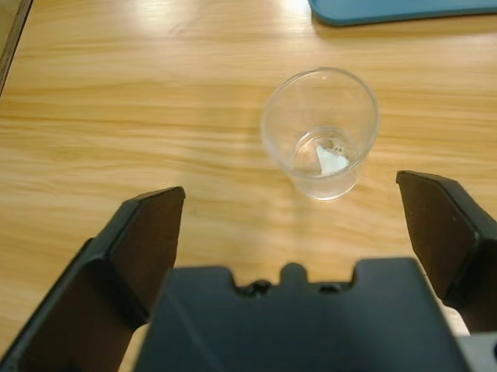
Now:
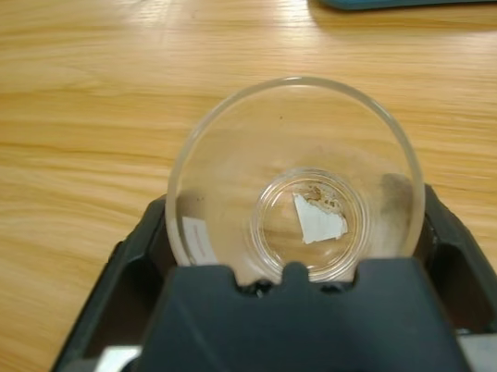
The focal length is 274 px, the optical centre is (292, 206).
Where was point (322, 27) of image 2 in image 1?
[321, 37]
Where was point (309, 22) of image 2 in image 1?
[311, 34]
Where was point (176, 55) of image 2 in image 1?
[222, 58]
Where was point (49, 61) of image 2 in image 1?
[128, 63]
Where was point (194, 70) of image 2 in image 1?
[236, 68]
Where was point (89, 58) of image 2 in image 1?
[159, 61]
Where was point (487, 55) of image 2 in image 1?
[428, 53]
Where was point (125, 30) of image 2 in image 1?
[184, 41]
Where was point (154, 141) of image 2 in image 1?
[210, 116]
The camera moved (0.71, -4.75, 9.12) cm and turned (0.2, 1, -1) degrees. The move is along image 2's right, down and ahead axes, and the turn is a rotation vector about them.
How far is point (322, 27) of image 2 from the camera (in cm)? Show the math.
Same point in image 1: (321, 37)
Lens distortion: small
Without the rotation = (321, 37) rotated by (-0.2, -1, 1) degrees = (319, 39)
Parallax in y = 39 - 27 = 12 px
Pixels from centre = 39 - 206 = -167 px
Depth = (focal length * move down - pixels from centre * move ahead) / parallax = (274 * (-4.75) - (-167) * 9.12) / 12 = (-1301.5 - (-1523.04)) / 12 = 221.54 / 12 = 18.5 cm
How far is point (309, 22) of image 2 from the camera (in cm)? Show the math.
Same point in image 1: (311, 34)
Lens distortion: small
Without the rotation = (311, 34) rotated by (-0.2, -1, 1) degrees = (309, 36)
Parallax in y = 36 - 22 = 14 px
Pixels from centre = 36 - 206 = -170 px
Depth = (focal length * move down - pixels from centre * move ahead) / parallax = (274 * (-4.75) - (-170) * 9.12) / 14 = (-1301.5 - (-1550.4)) / 14 = 248.9 / 14 = 17.8 cm
